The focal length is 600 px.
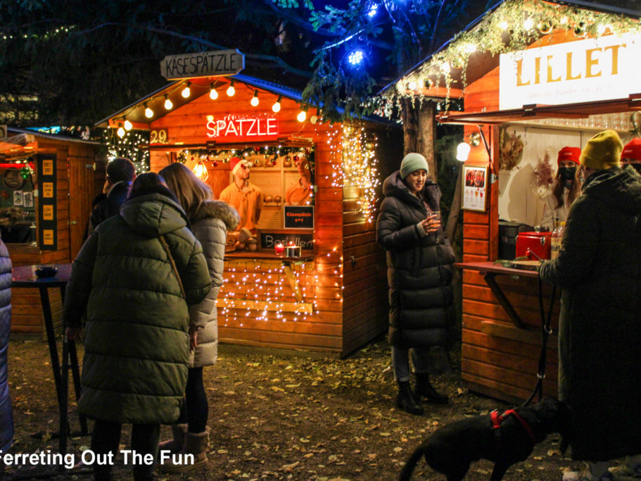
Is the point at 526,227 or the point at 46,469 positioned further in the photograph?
the point at 526,227

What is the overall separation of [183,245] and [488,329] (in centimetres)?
326

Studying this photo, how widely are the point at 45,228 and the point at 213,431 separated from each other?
5618 millimetres

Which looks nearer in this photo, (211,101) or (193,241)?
(193,241)

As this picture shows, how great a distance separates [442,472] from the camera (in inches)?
118

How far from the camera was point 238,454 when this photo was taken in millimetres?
4511

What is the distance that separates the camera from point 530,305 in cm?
522

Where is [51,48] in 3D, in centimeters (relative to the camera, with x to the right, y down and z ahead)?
(-521, -370, 1161)

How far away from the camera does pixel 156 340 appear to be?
310cm

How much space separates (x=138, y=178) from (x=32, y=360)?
4770 mm

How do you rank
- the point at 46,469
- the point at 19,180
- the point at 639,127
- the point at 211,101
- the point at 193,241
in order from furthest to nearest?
the point at 19,180, the point at 211,101, the point at 639,127, the point at 46,469, the point at 193,241

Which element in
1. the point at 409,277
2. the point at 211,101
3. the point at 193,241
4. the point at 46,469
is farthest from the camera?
the point at 211,101

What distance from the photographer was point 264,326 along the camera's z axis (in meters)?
7.48

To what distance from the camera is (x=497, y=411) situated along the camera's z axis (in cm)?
309

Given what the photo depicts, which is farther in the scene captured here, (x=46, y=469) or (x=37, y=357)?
(x=37, y=357)

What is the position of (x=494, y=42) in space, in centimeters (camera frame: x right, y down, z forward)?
(148, -169, 513)

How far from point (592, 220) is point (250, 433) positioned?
310 cm

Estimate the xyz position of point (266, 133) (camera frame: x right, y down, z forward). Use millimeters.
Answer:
(-668, -1318, 7406)

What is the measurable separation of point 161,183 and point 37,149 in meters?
6.60

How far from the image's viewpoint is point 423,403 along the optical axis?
5.54 m

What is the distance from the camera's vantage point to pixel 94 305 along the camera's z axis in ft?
10.3

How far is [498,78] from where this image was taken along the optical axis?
5544mm

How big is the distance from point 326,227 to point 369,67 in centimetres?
508
